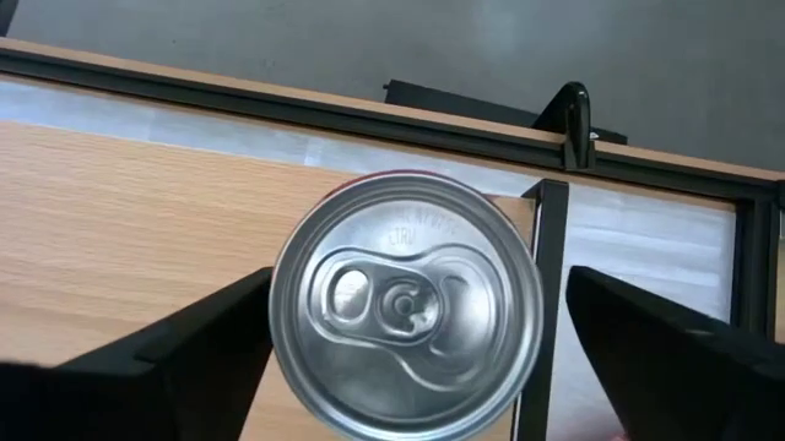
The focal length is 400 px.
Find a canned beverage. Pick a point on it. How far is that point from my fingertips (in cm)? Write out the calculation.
Where the fingertips would meet: pixel (429, 287), depth ≈ 10.9 cm
Canned beverage: pixel (407, 292), depth ≈ 9.2 cm
Forward = object depth − fingertip depth = 9.2 − 10.9 = -1.7 cm
Right of the fingertips ≈ -0.7 cm
Down from the fingertips ≈ -0.2 cm
Distance = √(forward² + right² + down²) = √((-1.7)² + (-0.7)² + (-0.2)²) = 1.8 cm
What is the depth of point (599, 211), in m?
0.35
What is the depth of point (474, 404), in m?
0.09
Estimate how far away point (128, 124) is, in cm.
38.1
